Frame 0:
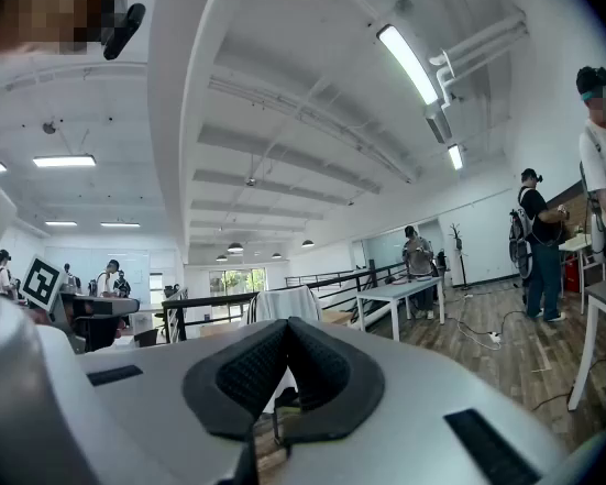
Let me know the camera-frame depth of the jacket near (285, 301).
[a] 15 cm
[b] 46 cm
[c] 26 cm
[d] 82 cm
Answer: [d]
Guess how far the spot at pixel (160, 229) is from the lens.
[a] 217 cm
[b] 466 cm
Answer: [b]
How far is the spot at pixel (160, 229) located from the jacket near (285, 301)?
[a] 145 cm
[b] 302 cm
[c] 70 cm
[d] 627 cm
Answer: [d]
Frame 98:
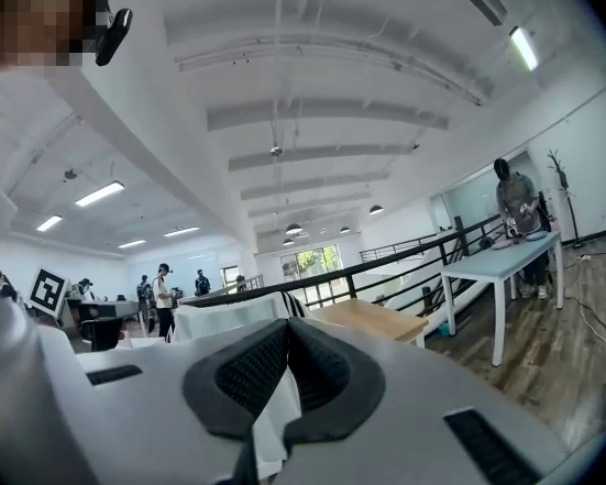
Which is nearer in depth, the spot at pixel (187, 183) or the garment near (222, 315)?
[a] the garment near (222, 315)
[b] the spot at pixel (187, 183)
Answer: [a]
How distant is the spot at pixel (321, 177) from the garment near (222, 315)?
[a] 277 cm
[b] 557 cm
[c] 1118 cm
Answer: [b]
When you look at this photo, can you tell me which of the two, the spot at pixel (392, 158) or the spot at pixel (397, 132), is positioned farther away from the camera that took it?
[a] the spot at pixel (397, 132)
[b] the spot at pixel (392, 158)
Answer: [b]
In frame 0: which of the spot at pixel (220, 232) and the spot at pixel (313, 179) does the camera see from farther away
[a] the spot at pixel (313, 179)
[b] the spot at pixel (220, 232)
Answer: [b]
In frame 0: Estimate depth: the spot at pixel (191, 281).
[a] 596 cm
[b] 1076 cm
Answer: [a]
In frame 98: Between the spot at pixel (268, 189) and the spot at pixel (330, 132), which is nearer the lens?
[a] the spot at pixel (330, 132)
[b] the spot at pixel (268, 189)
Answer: [a]
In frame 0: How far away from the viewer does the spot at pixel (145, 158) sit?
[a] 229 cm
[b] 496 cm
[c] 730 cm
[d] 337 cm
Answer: [a]
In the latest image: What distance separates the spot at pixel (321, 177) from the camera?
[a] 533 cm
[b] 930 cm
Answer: [a]
